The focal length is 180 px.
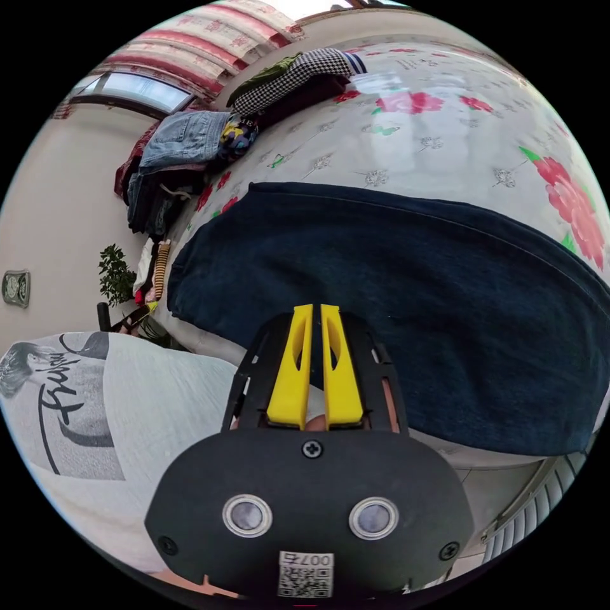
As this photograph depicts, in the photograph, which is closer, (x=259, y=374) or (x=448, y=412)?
(x=259, y=374)

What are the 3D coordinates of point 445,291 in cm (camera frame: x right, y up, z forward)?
(15.2, 2.0, 16.0)

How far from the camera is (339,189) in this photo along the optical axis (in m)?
0.231

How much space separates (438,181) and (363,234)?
0.480 feet

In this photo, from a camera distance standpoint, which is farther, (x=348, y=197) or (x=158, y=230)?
(x=158, y=230)

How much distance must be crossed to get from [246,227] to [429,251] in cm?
32.8

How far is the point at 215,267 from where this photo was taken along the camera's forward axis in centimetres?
37.1

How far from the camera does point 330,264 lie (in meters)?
0.237

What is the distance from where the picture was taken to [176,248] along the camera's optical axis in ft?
2.514

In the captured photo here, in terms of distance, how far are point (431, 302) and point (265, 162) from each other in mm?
536

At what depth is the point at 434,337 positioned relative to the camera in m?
0.161

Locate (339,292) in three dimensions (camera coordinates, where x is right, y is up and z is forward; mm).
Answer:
(42, 23, 225)

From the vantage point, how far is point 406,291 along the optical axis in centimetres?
18.5

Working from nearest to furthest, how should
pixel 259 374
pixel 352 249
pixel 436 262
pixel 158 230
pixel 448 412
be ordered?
1. pixel 259 374
2. pixel 448 412
3. pixel 436 262
4. pixel 352 249
5. pixel 158 230

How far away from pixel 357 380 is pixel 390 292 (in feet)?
0.500

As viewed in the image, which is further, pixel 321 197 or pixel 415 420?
pixel 321 197

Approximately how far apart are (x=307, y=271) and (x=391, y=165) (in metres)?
0.225

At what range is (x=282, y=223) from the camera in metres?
0.290

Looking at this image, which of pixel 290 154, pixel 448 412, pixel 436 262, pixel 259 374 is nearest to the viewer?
pixel 259 374

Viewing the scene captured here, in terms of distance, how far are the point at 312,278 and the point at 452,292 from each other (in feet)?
0.583

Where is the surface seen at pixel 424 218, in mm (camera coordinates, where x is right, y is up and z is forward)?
(143, 112, 172)

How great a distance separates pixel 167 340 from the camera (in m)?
1.518

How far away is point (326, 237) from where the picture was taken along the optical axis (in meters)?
0.246
